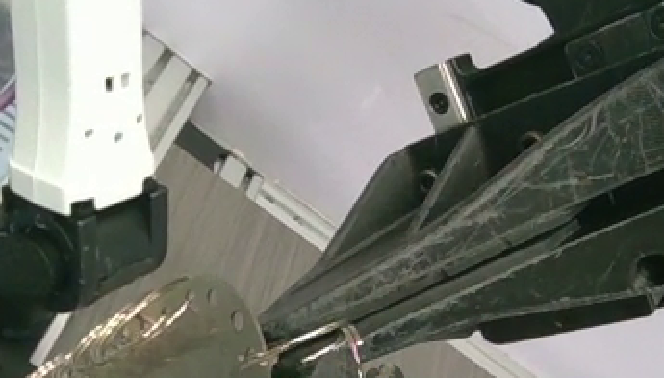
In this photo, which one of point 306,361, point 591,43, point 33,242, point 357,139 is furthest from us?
point 357,139

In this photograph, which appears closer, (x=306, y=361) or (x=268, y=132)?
(x=306, y=361)

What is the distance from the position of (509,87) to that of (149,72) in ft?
1.908

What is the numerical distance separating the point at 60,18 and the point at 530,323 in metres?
0.295

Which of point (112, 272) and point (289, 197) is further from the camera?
point (289, 197)

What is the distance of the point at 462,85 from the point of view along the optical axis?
22.2cm

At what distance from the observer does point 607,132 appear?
16.7 centimetres

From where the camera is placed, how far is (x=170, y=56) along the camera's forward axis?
0.785 metres

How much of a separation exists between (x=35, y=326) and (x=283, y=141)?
1.140 ft

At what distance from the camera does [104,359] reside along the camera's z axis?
0.186 meters

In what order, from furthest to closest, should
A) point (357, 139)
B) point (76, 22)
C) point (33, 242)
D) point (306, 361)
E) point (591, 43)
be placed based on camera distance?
1. point (357, 139)
2. point (33, 242)
3. point (76, 22)
4. point (591, 43)
5. point (306, 361)

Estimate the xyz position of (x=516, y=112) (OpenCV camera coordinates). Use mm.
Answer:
(44, -18, 197)

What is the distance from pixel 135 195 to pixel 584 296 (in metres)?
0.342

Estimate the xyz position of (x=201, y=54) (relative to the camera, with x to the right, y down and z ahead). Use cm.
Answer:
(-11.8, -12.0, 78.2)

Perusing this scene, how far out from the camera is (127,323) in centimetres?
17.9

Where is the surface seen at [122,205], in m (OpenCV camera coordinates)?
(-0.114, 0.010, 0.464)

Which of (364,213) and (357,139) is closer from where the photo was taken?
(364,213)

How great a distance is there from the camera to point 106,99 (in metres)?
0.432

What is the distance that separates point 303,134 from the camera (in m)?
0.809

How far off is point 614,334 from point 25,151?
65.9 cm

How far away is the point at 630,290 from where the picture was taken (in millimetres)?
170

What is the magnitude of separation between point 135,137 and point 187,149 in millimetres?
310

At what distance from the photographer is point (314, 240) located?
797 mm
